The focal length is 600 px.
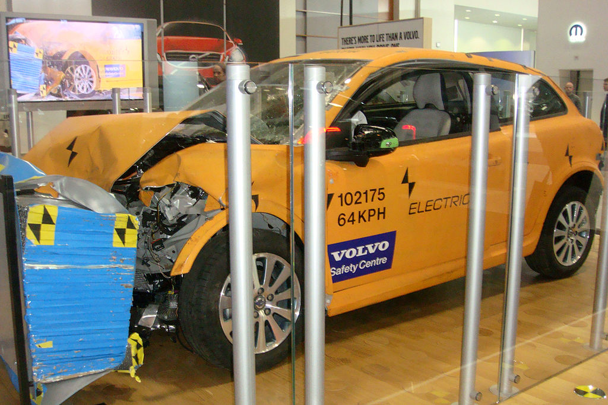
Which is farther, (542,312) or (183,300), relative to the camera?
(542,312)

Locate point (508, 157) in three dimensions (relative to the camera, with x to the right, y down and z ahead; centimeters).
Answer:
(85, -19, 249)

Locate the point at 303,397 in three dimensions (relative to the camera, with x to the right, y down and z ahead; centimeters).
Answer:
(0, 64, 196)

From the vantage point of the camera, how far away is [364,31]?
9.51 meters

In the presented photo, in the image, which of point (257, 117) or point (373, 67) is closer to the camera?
point (257, 117)

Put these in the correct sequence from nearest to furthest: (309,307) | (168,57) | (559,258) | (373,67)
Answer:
(309,307) < (373,67) < (559,258) < (168,57)

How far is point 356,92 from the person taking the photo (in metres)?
2.69

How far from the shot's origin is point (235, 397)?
6.15 ft

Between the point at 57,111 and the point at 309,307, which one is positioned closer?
the point at 309,307

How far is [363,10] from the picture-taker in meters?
13.4

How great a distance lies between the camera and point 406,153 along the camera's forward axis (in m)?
2.57

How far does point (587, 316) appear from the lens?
3242 millimetres

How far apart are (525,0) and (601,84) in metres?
16.3

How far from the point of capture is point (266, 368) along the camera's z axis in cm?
202

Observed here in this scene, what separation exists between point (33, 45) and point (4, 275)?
568 centimetres

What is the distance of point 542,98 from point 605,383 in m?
1.36

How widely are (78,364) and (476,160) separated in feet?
5.33

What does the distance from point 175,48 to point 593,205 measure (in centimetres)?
828

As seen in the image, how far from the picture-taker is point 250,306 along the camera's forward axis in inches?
69.9

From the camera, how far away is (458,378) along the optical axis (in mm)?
2461

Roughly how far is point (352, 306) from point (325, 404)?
19.6 inches

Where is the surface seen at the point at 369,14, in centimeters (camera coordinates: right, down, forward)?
(148, -425, 1358)

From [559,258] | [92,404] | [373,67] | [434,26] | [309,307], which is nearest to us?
[309,307]
